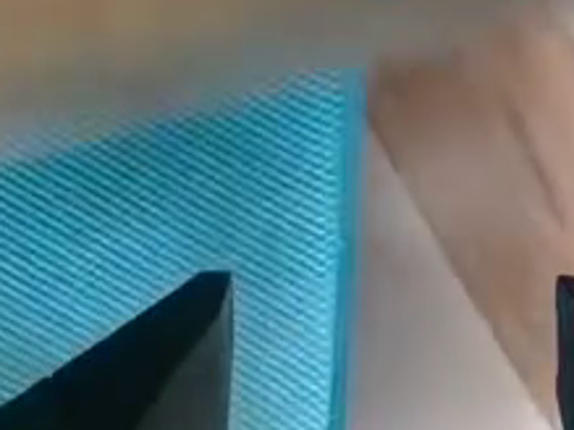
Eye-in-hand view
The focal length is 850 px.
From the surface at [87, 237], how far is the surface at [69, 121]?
2.3 centimetres
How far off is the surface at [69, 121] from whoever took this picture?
14.5 centimetres
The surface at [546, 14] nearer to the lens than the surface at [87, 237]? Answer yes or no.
no
